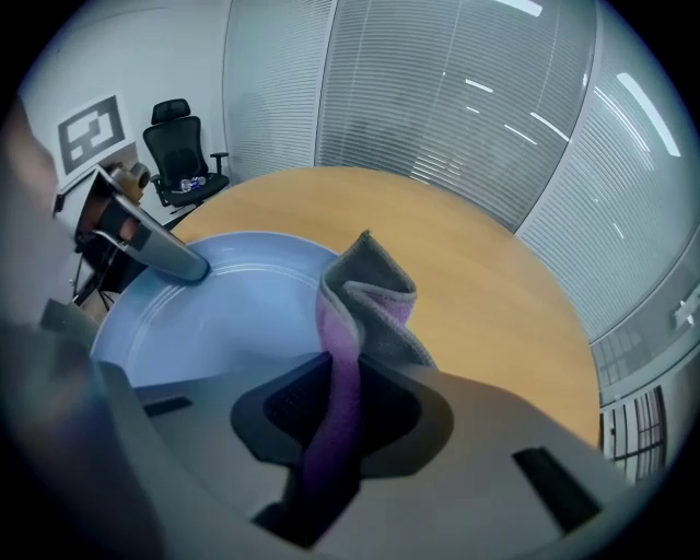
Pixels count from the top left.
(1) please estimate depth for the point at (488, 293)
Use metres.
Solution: 0.191
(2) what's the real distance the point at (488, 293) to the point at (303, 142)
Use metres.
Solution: 1.067
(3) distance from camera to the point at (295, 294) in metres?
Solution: 0.144
